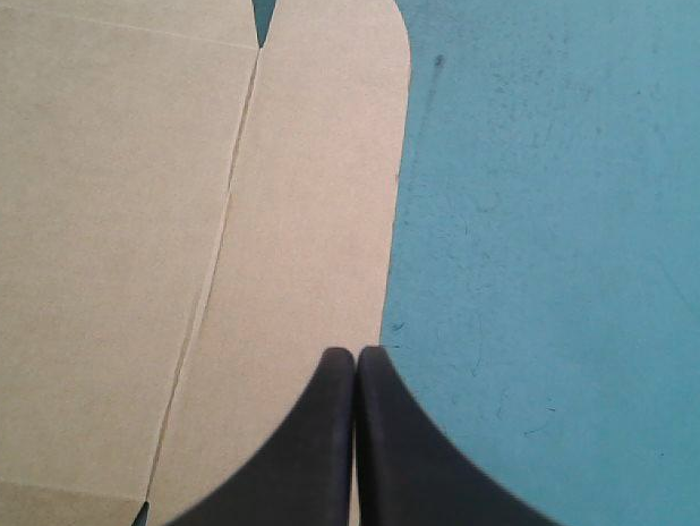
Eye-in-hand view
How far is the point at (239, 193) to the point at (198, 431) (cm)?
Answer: 13.3
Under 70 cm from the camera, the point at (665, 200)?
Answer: Yes.
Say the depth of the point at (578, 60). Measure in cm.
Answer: 37.6
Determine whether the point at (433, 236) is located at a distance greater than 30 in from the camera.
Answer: No.
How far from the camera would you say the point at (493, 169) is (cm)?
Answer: 34.4
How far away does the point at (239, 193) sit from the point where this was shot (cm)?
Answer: 32.8
